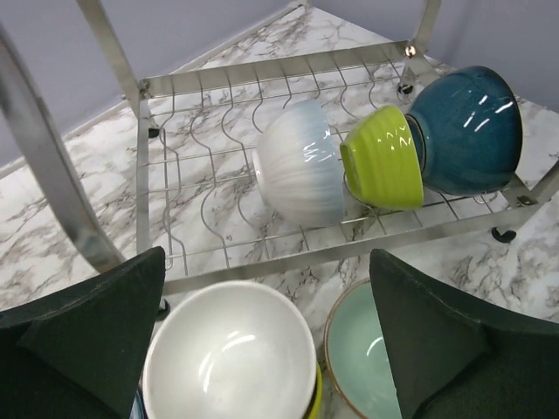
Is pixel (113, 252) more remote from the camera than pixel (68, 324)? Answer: Yep
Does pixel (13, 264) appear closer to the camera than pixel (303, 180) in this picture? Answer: Nope
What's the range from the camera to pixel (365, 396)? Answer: Around 11.3 in
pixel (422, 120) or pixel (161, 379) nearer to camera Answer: Pixel (161, 379)
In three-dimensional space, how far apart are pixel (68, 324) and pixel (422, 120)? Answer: Around 11.9 in
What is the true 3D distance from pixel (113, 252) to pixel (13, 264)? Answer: Around 8.9 in
